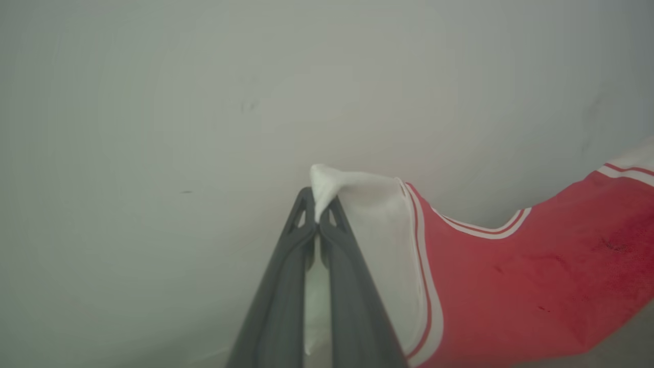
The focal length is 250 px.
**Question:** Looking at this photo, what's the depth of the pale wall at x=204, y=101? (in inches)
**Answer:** 11.8 in.

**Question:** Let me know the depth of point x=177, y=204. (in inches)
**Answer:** 13.3 in.

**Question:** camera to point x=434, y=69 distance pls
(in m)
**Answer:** 0.355 m.

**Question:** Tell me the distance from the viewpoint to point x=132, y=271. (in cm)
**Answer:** 35.8 cm.

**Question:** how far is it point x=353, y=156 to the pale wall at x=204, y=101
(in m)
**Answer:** 0.211 m.

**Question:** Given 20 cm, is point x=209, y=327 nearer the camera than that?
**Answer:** No.

